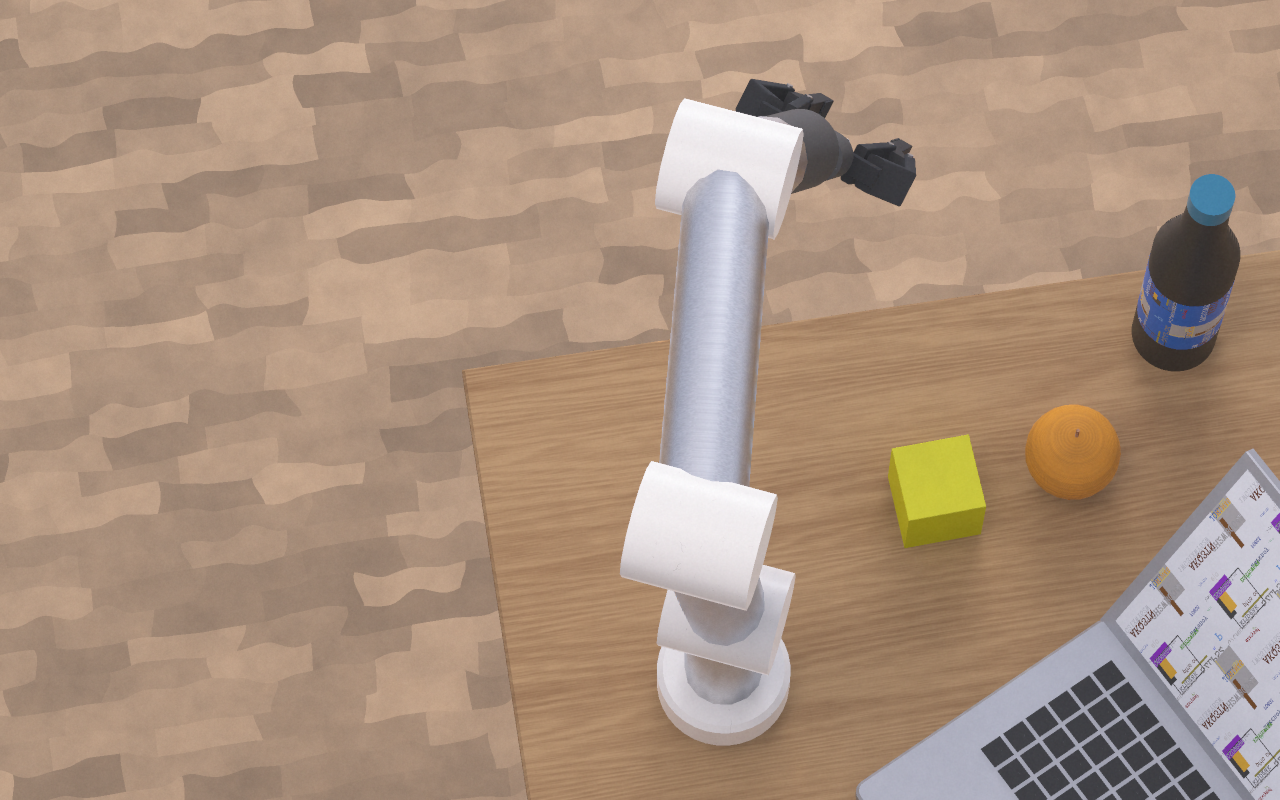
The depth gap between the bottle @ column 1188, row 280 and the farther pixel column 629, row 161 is 1.0 metres.
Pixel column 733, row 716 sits 2.9 metres from the camera.
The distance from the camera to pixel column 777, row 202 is 2.6 metres.
